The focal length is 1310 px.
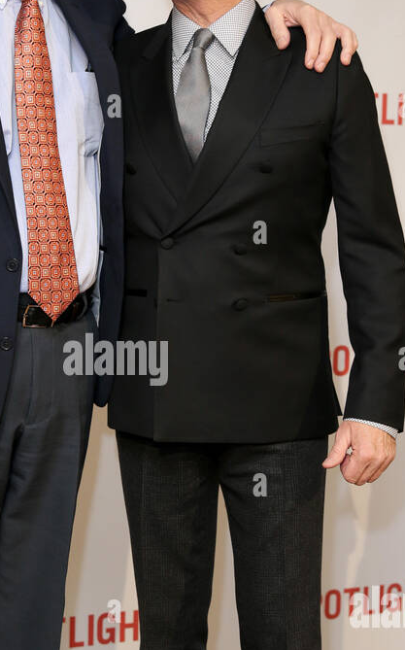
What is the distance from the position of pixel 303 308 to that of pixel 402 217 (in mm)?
1362

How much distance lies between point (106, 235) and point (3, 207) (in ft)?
0.82

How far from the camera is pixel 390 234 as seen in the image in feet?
7.67

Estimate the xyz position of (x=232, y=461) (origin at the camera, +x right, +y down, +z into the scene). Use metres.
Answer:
(0.05, 0.25, 2.36)

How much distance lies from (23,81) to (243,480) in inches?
31.5

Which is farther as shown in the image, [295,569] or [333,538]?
[333,538]

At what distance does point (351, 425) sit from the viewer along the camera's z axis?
7.64 ft

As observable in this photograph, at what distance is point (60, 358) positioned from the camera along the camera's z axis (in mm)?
2296

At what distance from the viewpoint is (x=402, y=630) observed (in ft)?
12.3

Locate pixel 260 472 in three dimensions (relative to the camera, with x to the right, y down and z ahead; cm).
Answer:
(10, 26, 233)

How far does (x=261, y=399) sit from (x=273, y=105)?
511 millimetres

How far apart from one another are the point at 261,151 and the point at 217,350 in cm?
35

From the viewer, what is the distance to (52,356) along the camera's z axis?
2282 millimetres

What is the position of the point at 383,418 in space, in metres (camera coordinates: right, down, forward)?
(0.32, 0.16, 2.33)

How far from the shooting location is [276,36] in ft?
7.74

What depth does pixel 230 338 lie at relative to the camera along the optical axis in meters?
2.30

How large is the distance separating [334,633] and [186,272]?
5.59ft

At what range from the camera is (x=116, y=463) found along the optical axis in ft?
11.0

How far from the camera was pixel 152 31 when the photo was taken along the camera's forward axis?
8.15ft

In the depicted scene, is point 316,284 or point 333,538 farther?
point 333,538

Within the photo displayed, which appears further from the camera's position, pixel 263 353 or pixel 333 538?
pixel 333 538
